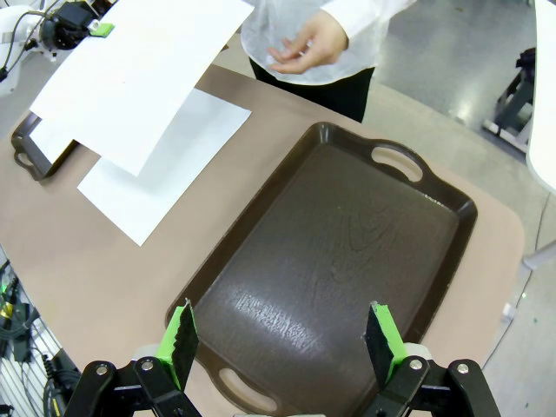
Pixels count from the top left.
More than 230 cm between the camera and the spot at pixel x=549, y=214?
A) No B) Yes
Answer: A)
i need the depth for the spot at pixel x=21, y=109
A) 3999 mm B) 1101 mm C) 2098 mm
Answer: C)
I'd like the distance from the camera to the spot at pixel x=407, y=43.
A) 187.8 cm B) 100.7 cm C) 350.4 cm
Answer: A)
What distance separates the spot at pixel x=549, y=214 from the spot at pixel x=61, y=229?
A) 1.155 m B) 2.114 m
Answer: B)
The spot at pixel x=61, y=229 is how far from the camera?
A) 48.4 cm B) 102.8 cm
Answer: A)
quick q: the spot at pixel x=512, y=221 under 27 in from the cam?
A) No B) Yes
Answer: B)
